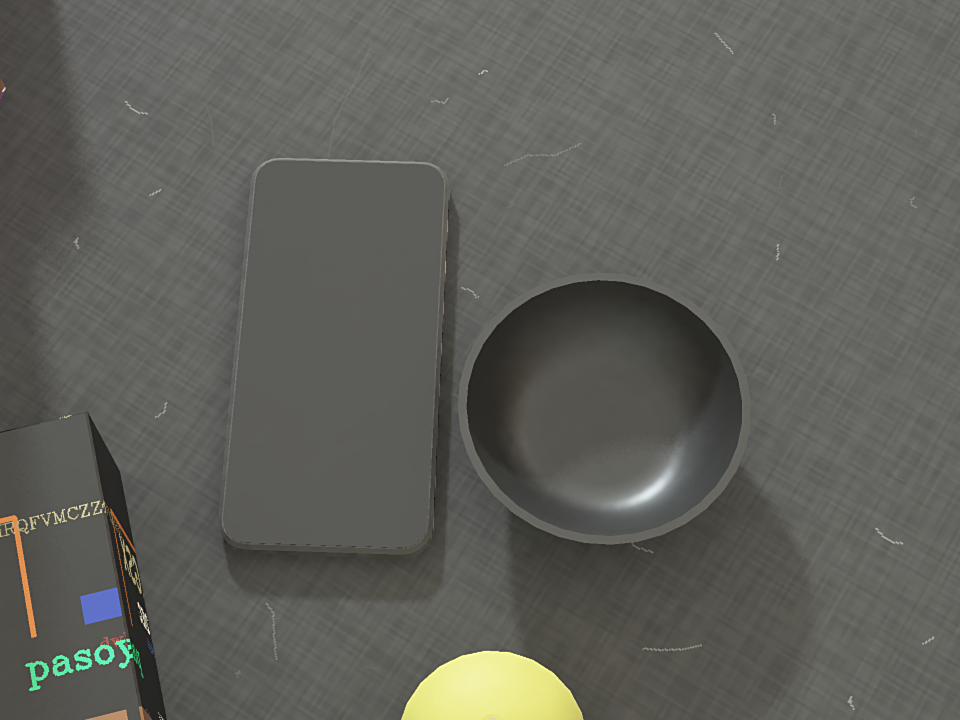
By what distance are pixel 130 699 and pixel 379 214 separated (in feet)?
0.703

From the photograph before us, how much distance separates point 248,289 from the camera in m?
0.683

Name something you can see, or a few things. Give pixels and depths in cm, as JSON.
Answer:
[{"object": "bowl", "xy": [604, 408], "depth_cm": 66.8}]

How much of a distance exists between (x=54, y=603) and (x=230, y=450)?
9.8 cm

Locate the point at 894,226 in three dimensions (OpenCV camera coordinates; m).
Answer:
(0.157, -0.051, 0.701)

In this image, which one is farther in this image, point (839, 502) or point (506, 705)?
point (839, 502)

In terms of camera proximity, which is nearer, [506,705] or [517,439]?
[506,705]

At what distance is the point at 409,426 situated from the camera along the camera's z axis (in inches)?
26.02

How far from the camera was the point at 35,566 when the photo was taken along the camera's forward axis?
588 millimetres

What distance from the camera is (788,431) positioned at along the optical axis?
0.668m

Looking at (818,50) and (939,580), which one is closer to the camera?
(939,580)

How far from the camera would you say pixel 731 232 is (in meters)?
0.700

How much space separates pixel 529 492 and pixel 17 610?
0.179m

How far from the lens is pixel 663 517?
0.635m

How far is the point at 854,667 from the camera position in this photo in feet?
2.078

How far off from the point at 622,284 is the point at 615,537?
9.5cm

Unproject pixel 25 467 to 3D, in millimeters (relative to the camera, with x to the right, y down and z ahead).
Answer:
(-148, 35, 601)

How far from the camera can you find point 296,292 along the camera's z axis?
682 millimetres
